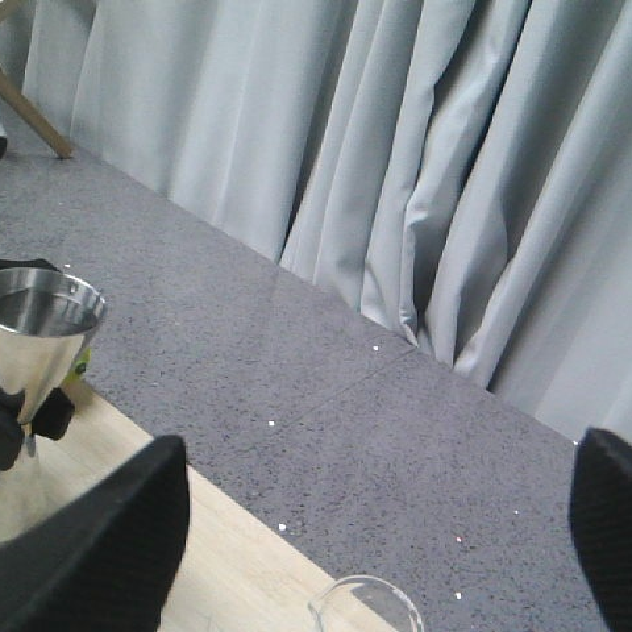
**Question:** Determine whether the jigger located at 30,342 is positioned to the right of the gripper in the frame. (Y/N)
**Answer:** N

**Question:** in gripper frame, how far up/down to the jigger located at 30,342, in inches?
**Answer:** 1.1 inches down

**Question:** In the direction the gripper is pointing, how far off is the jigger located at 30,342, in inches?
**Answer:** 4.9 inches

